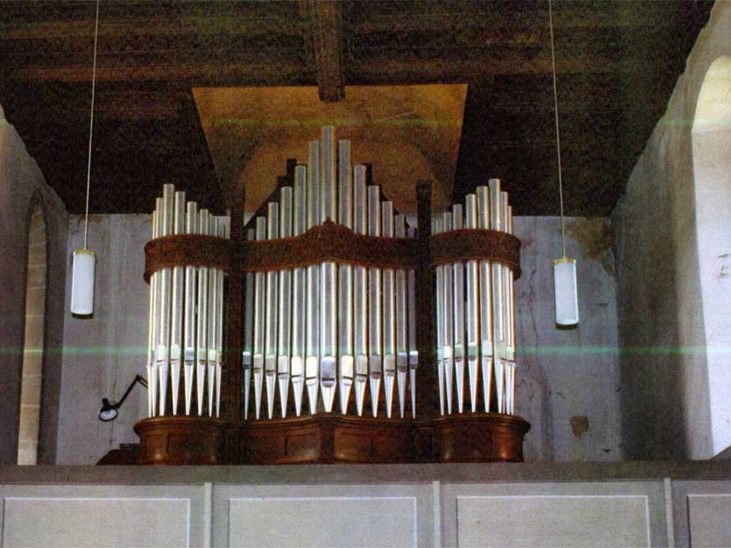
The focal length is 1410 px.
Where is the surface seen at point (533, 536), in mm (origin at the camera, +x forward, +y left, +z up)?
(9772, -1160, -1811)

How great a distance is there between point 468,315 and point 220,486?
244 centimetres

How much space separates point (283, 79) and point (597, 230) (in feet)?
14.3

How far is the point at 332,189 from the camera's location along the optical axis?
11.4 meters

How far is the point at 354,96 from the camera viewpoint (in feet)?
43.8

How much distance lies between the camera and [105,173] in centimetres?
1413

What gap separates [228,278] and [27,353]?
3394 mm

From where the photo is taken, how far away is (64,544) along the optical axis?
9.74 m

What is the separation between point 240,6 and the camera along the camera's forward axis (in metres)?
11.3

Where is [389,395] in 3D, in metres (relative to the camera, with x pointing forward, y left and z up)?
(10.84, -0.18, -0.93)

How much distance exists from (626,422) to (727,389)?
11.6 feet

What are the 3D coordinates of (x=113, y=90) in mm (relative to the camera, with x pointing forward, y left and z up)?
(12581, 2260, 1646)

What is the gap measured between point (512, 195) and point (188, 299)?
188 inches

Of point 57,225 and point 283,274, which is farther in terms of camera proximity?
point 57,225

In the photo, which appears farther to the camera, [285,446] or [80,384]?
[80,384]

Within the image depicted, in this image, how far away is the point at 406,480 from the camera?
9.90 metres

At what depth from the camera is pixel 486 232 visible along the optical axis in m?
11.2

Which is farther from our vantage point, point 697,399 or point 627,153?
point 627,153

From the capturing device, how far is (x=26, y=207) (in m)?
13.2

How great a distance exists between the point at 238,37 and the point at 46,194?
10.9 ft

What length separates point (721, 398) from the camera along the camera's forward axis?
10.8 metres
